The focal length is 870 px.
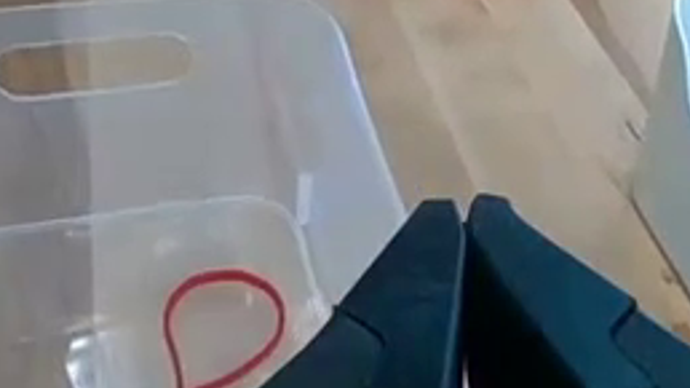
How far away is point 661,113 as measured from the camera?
0.284 meters

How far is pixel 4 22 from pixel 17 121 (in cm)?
4.0

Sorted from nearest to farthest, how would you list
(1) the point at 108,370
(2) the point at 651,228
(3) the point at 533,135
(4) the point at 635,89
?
(1) the point at 108,370 < (2) the point at 651,228 < (3) the point at 533,135 < (4) the point at 635,89

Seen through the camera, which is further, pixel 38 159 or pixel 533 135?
pixel 533 135

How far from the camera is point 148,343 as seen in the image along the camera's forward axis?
0.267m

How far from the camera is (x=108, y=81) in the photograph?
342 millimetres

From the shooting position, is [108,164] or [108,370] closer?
[108,370]

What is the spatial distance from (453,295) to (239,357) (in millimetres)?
198

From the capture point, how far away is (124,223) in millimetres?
297

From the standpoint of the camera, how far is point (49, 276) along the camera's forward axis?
281 mm

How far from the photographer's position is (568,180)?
0.325m

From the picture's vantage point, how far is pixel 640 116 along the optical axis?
13.88 inches

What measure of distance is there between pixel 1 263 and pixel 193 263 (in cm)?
6.0

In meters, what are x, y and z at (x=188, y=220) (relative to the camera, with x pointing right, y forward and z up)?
(-0.052, 0.300, -0.008)

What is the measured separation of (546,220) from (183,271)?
0.418ft

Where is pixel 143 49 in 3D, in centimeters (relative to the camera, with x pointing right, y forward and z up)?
(-8.3, 35.9, 6.0)

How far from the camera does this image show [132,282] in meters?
0.281

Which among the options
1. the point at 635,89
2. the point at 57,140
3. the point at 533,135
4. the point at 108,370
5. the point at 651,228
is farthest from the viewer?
the point at 635,89

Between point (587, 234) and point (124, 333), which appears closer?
point (124, 333)

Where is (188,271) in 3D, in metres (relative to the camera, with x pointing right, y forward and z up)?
(-0.050, 0.286, -0.024)

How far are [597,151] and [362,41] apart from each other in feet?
0.362

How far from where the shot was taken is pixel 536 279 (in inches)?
3.12

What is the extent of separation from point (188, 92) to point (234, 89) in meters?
0.015
